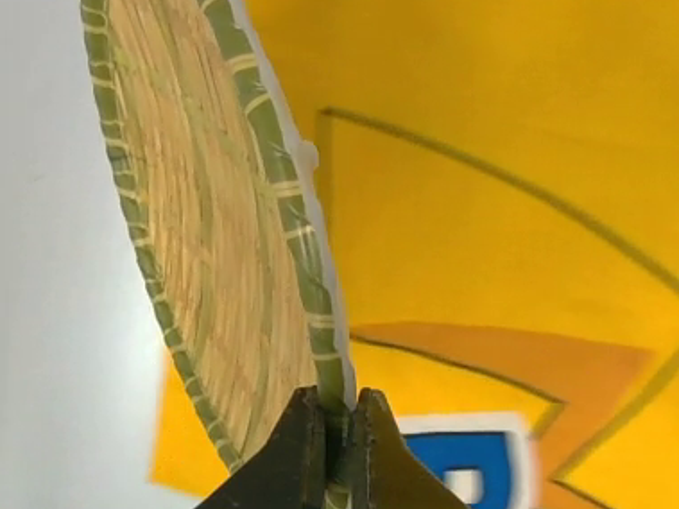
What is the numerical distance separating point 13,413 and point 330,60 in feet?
0.791

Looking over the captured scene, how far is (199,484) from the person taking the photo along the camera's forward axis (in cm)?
33.2

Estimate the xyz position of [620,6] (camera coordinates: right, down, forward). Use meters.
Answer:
(0.099, -0.087, 0.254)

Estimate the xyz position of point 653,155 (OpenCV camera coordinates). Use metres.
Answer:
(0.114, -0.036, 0.257)

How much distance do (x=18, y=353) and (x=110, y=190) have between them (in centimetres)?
10.2

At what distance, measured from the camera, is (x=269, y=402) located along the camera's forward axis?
0.584 ft

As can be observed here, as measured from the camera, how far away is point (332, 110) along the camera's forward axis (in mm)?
286

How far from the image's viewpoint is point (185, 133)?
0.613 feet

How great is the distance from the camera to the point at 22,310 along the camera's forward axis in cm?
34.4

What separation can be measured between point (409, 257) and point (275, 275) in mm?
134

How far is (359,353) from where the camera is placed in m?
0.298

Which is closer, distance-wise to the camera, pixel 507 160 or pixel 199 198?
pixel 199 198

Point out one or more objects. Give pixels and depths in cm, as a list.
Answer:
- woven disc (212, 192): 18.4 cm

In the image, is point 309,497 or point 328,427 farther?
point 328,427

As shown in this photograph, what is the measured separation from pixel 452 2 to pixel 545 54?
0.040 metres

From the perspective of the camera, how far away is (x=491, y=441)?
0.290 metres

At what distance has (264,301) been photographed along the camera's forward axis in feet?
0.562

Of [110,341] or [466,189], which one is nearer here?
[466,189]
